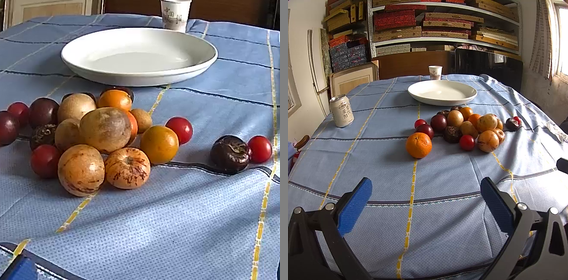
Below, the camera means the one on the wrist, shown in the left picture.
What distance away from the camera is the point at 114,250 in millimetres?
199

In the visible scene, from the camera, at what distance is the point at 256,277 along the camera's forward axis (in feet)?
0.611

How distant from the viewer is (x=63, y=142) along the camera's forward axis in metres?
0.282

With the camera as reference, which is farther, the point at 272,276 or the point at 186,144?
the point at 186,144

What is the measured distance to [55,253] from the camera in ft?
0.614

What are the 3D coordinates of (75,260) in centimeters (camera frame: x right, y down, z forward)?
(-4.5, 8.0, 18.8)

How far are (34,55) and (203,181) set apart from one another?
1.539ft

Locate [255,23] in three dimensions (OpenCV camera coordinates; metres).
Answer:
(0.553, -0.586, 1.327)

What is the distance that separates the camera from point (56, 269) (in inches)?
7.10

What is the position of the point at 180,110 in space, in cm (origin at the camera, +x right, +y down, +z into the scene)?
(5.2, -3.8, 38.4)

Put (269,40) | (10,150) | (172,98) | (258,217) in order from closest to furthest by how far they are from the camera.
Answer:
(258,217)
(10,150)
(172,98)
(269,40)

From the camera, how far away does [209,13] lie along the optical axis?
4.532ft

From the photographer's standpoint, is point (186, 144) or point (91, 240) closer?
point (91, 240)

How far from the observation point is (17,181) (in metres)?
0.273

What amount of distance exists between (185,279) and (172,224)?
0.048 metres

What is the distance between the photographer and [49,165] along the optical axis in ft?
0.878

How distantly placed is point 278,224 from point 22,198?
22.2cm

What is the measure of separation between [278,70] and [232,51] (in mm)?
114

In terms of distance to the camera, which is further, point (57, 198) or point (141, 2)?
point (141, 2)

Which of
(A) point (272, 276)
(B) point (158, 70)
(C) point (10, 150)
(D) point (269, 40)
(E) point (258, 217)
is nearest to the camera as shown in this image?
(A) point (272, 276)

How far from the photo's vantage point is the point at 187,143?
1.068ft

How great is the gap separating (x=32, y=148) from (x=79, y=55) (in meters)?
0.264

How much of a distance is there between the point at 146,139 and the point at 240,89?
0.228m
